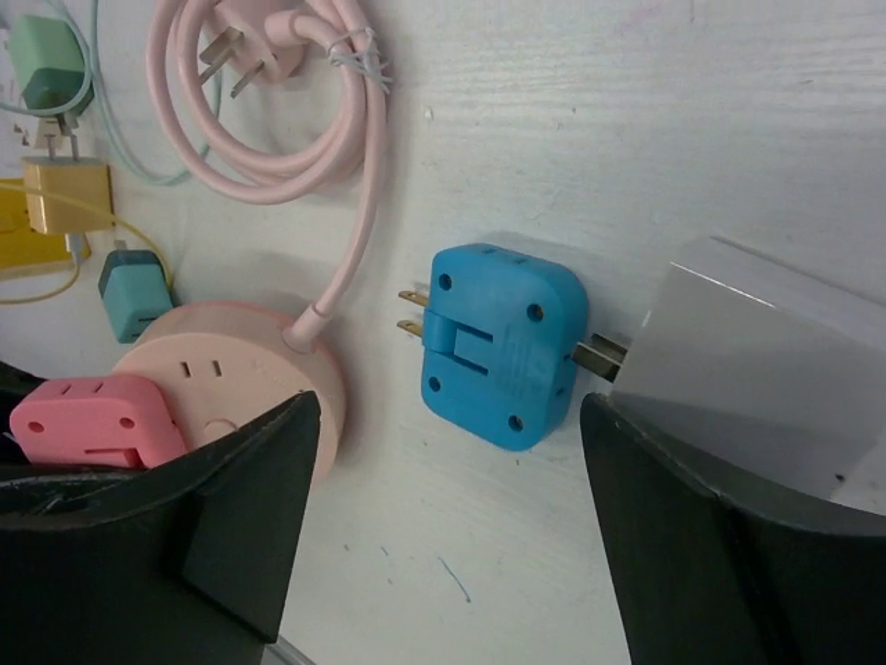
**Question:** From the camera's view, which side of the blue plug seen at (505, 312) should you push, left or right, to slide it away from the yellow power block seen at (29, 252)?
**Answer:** Left.

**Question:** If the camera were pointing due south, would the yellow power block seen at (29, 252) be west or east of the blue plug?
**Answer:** East.

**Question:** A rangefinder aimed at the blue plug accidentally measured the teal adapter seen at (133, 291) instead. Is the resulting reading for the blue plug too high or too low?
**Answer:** Too high.

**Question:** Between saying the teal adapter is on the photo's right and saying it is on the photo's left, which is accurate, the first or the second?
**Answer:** The second.

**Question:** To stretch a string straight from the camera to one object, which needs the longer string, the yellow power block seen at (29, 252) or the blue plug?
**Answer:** The yellow power block.

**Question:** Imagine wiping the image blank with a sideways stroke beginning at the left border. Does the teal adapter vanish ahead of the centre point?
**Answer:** Yes.

